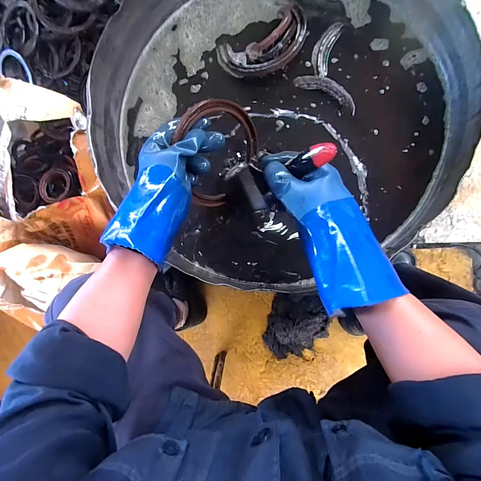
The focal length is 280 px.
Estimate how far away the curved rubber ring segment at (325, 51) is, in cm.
46.8
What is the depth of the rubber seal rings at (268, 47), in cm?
47.0
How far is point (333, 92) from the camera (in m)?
0.46
